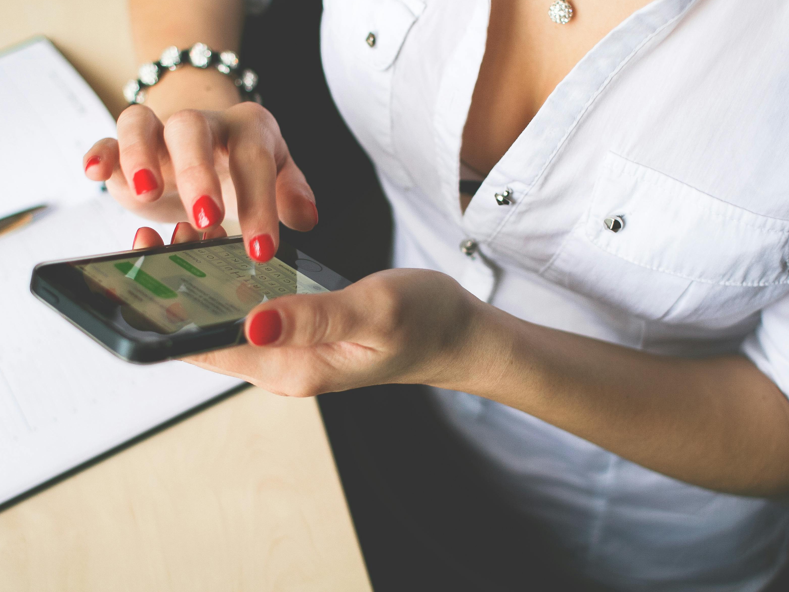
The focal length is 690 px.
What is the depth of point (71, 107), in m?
0.392
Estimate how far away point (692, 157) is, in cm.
27.9
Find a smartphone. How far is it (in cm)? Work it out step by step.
Position in the image: (173, 293)
Endpoints: (43, 302), (347, 281)
Span in the image = √((347 − 43)² + (302 − 281)²) = 305 px
Physical span ≈ 10.4 cm
Depth = focal length × physical span / span in the image = 690 × 10.4 / 305 = 23.5 cm
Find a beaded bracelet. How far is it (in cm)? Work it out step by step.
Position in the image: (197, 61)
Endpoints: (124, 84), (255, 73)
Span in the image = √((255 − 124)² + (84 − 73)²) = 131 px
Physical span ≈ 7.4 cm
Depth = focal length × physical span / span in the image = 690 × 7.4 / 131 = 39.0 cm
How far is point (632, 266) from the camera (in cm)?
30.9
